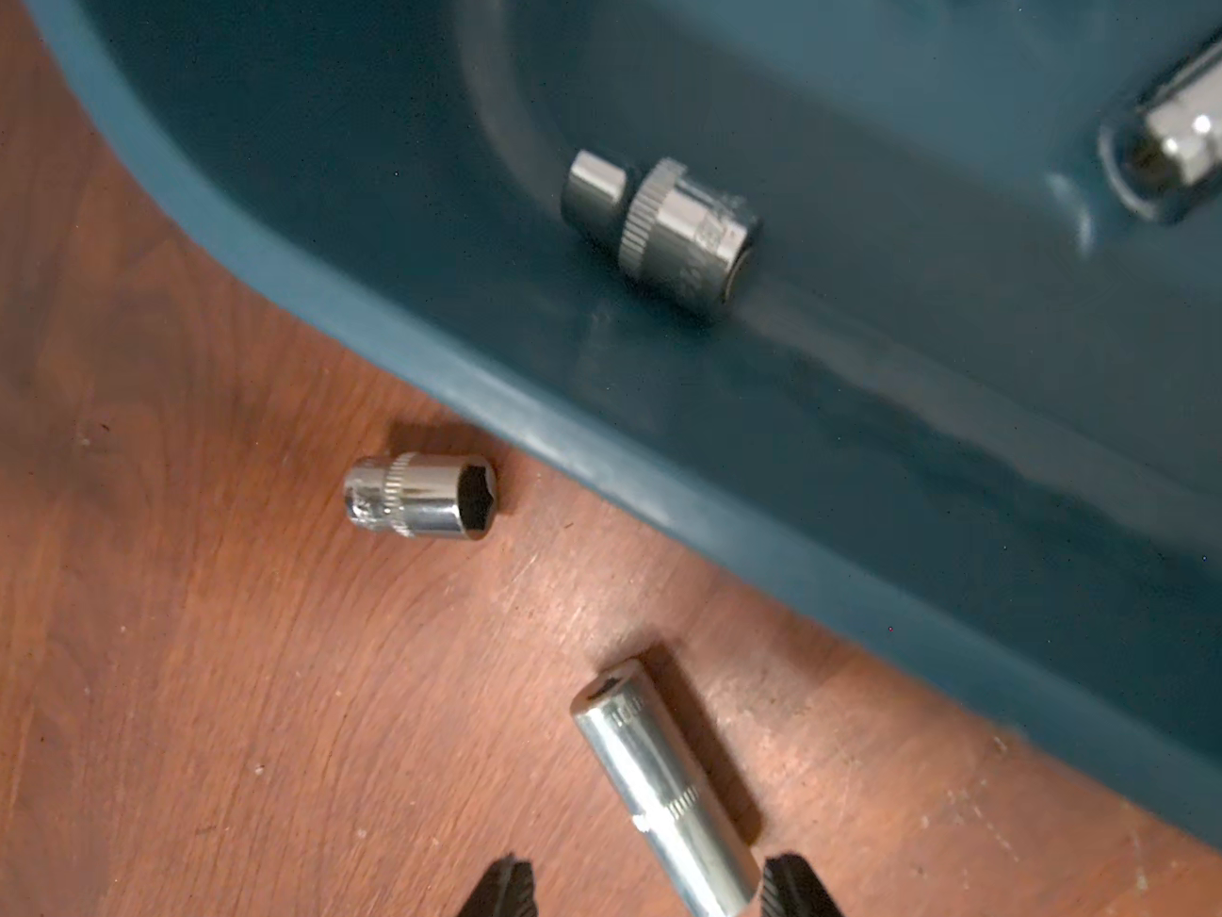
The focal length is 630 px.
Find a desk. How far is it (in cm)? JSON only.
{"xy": [169, 764], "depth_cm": 17.2}
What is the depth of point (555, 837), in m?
0.146
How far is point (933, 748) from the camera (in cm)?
11.9
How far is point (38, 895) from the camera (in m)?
0.202
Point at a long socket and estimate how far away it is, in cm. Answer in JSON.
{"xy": [662, 795], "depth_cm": 11.9}
